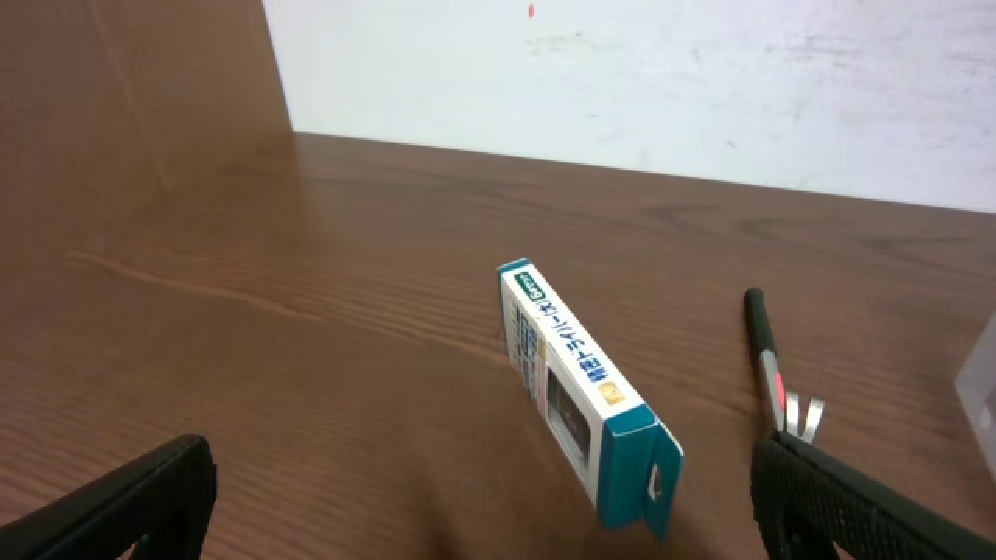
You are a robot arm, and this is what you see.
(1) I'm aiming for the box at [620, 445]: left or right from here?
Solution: right
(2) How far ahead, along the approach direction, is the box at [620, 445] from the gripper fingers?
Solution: 0.086 m
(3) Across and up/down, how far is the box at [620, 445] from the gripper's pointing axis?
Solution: 0.050 m to the right; 0.080 m down
